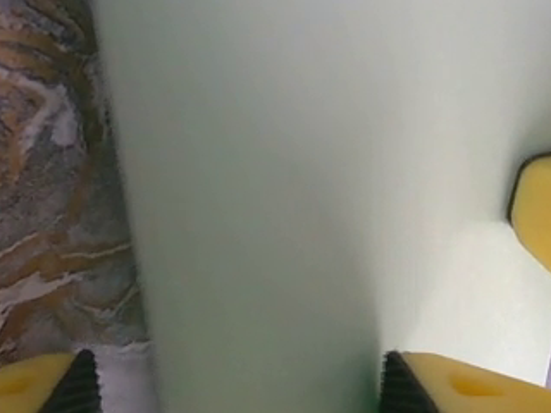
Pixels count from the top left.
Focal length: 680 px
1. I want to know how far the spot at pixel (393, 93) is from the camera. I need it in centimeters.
approx. 9.8 cm
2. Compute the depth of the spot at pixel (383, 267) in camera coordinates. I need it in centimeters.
approx. 10.8 cm
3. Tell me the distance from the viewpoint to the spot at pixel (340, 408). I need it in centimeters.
approx. 11.2 cm
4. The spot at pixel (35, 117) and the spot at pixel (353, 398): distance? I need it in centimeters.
approx. 6.7 cm
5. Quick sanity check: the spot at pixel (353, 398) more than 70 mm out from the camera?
yes
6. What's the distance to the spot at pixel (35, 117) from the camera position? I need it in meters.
approx. 0.083 m
